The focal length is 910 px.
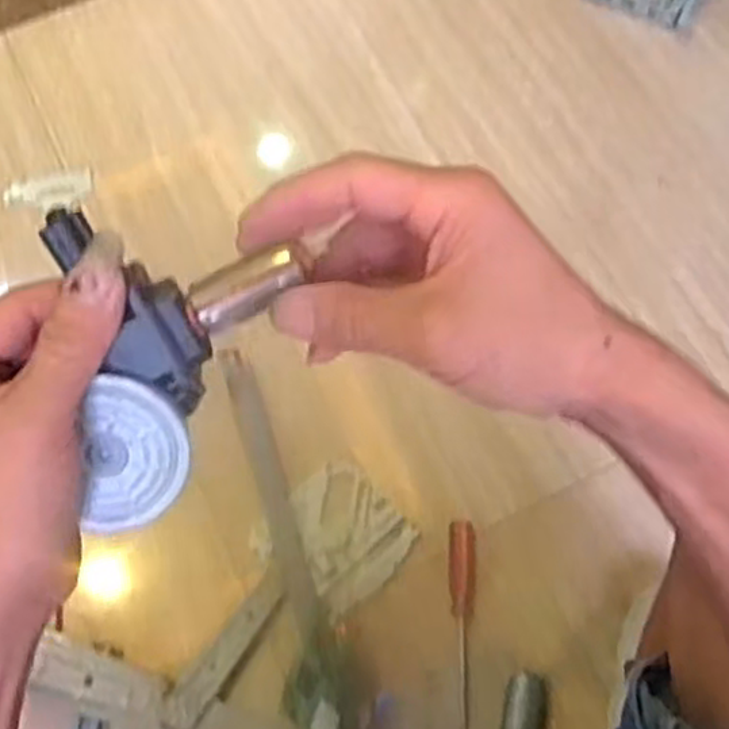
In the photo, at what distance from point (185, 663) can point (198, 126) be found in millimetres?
555

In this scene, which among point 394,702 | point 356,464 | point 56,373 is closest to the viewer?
point 56,373

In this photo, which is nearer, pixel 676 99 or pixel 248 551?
pixel 248 551

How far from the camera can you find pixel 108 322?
31.3 cm

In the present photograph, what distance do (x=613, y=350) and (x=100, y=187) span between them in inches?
30.59

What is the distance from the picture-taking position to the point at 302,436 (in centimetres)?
85.4

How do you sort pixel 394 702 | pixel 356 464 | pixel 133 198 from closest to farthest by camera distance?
pixel 394 702, pixel 356 464, pixel 133 198

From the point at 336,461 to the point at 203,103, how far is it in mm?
436

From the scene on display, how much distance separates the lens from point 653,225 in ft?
3.05

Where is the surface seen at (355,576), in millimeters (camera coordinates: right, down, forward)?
(-8, 186, 813)

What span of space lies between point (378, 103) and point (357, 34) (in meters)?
0.10

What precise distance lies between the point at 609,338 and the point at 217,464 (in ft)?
1.91

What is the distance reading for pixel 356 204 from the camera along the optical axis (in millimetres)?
315

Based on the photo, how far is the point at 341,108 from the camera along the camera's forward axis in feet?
3.31

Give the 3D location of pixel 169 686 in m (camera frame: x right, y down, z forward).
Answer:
(-0.160, 0.264, 0.763)

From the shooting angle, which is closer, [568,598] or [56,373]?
[56,373]

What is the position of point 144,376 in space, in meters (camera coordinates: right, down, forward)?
(-0.079, 0.004, 0.330)

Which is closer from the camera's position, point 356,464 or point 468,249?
point 468,249

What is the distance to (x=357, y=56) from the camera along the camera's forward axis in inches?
40.72

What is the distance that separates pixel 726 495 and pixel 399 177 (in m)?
0.16

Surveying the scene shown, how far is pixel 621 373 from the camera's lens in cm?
31.9

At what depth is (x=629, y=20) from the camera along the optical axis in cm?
102.6

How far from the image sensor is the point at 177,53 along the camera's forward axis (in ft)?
3.36
